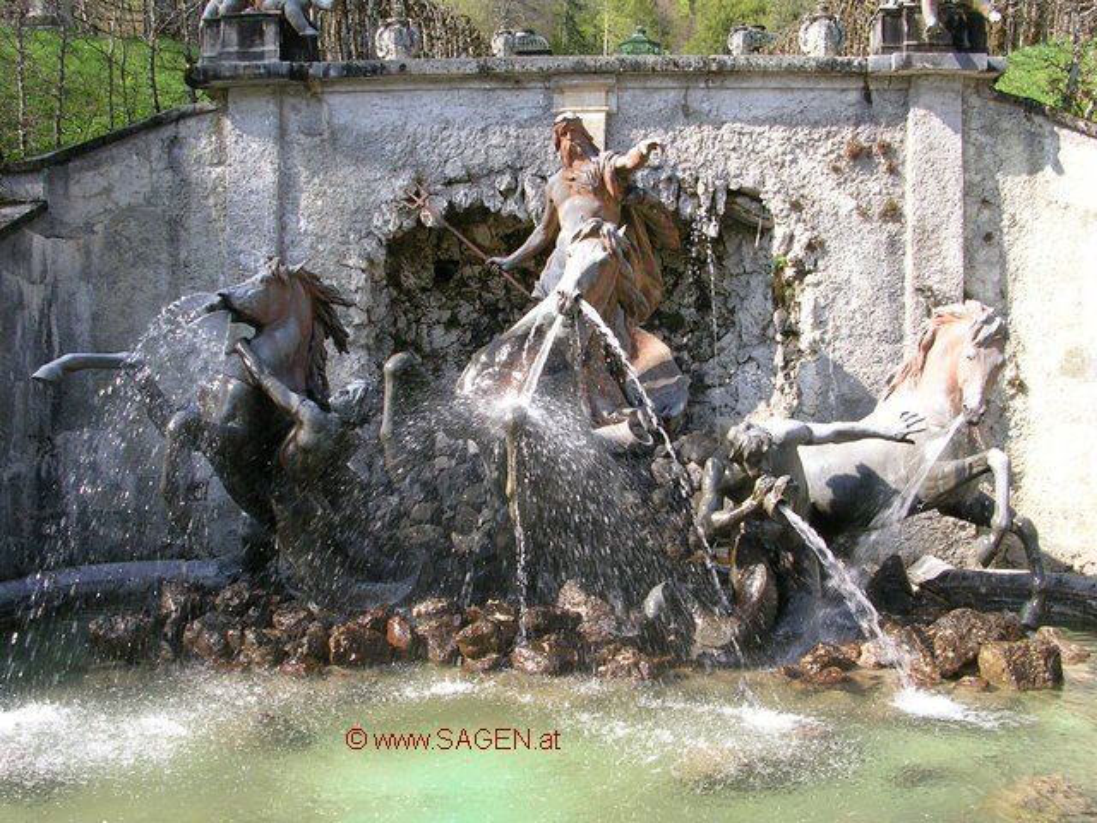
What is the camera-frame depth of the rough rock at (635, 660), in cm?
461.3
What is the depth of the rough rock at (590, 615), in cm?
500.4
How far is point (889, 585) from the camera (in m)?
5.707
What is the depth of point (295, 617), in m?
4.988
